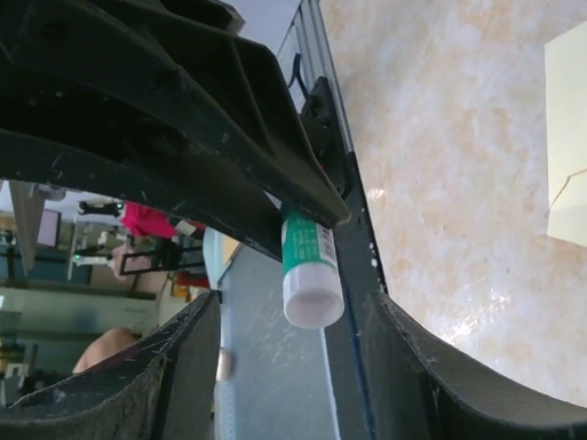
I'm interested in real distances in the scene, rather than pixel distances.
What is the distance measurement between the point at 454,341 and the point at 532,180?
0.129 m

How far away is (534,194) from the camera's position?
0.311 meters

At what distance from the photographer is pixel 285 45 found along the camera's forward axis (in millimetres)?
843

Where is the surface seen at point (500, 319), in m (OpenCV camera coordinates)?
(0.138, 0.066, 0.323)

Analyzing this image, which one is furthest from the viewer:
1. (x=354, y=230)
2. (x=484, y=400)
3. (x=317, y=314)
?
(x=354, y=230)

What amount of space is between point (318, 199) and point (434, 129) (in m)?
0.280

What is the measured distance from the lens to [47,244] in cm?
385.6

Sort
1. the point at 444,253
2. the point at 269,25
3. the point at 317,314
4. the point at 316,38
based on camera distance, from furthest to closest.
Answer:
the point at 269,25 > the point at 316,38 > the point at 444,253 > the point at 317,314

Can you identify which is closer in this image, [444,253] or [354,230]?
[444,253]

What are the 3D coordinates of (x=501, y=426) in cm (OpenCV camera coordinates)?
(2.1, 2.1, 4.9)

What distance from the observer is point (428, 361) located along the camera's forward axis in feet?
0.294

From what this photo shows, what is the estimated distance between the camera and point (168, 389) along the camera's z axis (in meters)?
0.085

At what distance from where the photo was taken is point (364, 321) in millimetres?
479

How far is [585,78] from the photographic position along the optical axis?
0.945 feet

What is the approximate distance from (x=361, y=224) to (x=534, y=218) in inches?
8.76

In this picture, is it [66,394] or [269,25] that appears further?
[269,25]

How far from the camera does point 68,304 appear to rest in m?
5.171

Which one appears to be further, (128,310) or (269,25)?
(128,310)

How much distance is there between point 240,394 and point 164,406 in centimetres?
74.7

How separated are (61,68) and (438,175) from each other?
32.6 cm

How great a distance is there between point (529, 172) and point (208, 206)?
9.11 inches

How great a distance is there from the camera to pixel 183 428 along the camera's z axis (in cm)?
9.7

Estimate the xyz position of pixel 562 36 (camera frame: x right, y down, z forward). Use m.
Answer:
(0.171, -0.117, 0.309)
